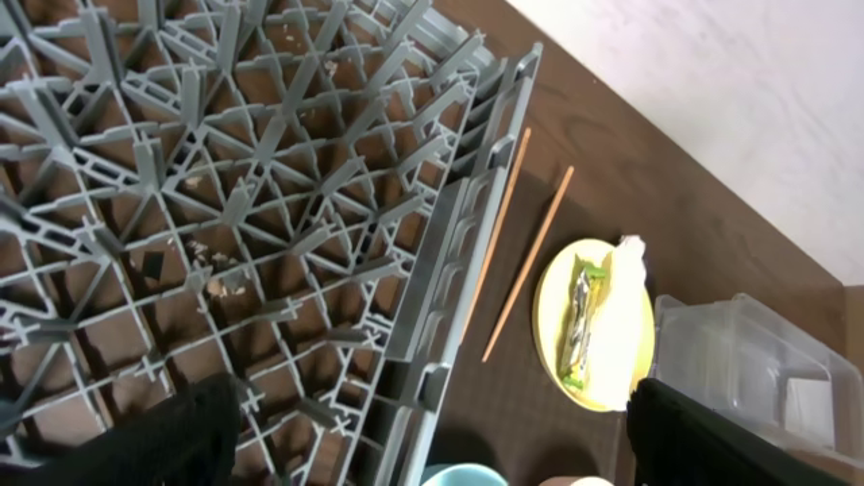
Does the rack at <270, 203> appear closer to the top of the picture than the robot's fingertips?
Yes.
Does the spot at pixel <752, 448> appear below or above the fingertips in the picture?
Below.
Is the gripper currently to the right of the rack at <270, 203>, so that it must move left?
Yes.
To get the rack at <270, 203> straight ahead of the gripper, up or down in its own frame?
Down.
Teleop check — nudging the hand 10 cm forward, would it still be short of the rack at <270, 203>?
Yes.
